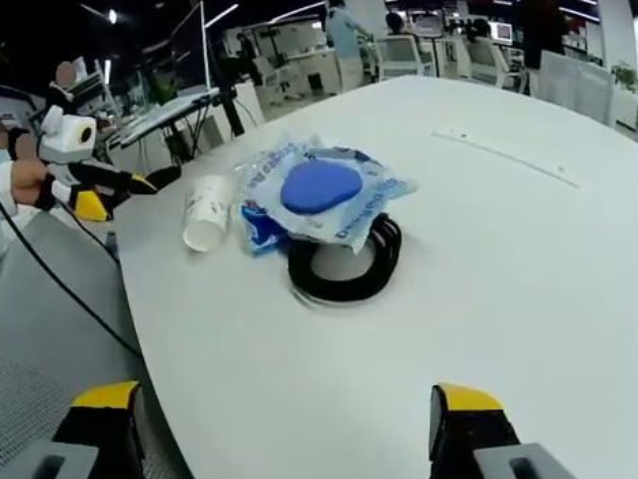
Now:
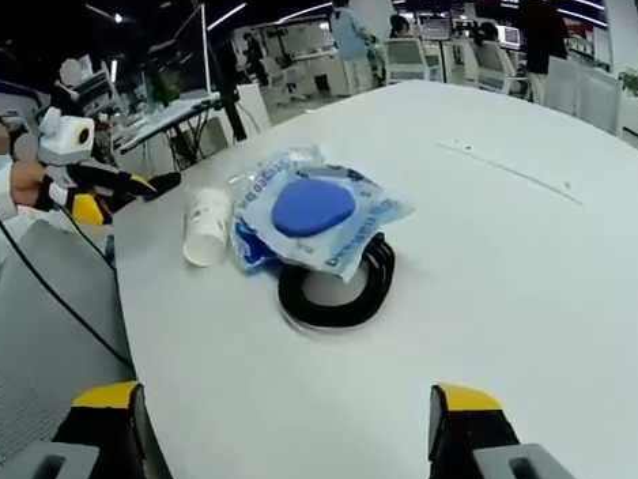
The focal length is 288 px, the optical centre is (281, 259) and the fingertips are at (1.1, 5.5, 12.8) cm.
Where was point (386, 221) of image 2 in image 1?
[393, 197]
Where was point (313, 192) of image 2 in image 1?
[321, 172]
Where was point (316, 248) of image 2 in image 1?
[325, 223]
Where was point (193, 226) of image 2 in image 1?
[191, 214]
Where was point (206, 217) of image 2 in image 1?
[201, 204]
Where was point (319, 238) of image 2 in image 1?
[327, 214]
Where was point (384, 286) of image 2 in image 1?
[391, 261]
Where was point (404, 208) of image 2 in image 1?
[408, 186]
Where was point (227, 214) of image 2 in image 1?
[228, 199]
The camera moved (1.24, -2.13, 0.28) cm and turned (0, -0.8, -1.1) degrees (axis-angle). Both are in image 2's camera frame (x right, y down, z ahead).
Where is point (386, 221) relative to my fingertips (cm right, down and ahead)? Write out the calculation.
Same point in image 1: (393, 197)
Lens distortion: too large to triangulate
Depth ≈ 23.5 cm
Right of the camera ≈ 9.1 cm
Down from the camera ≈ -3.2 cm
From the fingertips = (right, down, depth) - fingertips = (9.1, -3.2, 23.5) - (1.1, 5.5, 12.8) = (8.0, -8.7, 10.7) cm
Between the fingers? no
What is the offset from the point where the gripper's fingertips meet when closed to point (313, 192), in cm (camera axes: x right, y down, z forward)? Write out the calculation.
Same point in image 1: (321, 172)
Lens distortion: too large to triangulate
Depth ≈ 31.1 cm
Right of the camera ≈ 3.6 cm
Down from the camera ≈ -7.4 cm
From the fingertips = (right, down, depth) - fingertips = (3.6, -7.4, 31.1) - (1.1, 5.5, 12.8) = (2.5, -12.9, 18.3) cm
Between the fingers? no
